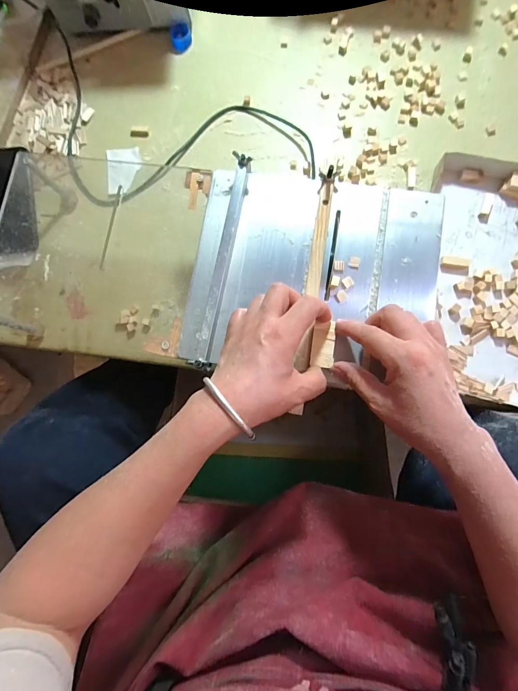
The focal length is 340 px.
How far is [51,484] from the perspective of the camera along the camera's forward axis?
35.0cm

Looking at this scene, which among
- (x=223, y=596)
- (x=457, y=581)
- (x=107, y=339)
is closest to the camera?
(x=457, y=581)

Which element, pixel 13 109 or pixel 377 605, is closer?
pixel 377 605

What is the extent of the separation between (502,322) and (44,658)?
0.551m

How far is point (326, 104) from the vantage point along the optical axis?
50.5 cm

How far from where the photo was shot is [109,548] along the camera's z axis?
25.4 cm

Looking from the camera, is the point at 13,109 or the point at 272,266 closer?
the point at 272,266

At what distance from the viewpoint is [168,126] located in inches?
20.58

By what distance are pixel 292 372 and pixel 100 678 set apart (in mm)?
356

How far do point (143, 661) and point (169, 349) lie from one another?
0.312 m

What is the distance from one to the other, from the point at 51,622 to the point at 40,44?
2.549 feet

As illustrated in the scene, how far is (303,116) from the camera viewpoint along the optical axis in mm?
505

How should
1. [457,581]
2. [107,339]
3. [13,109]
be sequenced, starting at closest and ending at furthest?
[457,581], [107,339], [13,109]

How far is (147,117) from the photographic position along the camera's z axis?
0.526 m

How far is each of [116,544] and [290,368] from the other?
0.641ft

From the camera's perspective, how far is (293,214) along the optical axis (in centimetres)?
40.2

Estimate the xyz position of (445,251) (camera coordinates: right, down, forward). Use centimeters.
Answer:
(25.8, -13.0, 46.3)

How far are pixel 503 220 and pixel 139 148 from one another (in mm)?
540

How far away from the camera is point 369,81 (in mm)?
502

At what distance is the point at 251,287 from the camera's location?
0.379 meters

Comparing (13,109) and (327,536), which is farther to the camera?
(13,109)

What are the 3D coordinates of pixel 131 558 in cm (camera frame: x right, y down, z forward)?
(-10.4, 17.4, 27.4)

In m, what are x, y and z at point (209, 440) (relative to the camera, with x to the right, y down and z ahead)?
(-0.039, 0.076, 0.266)
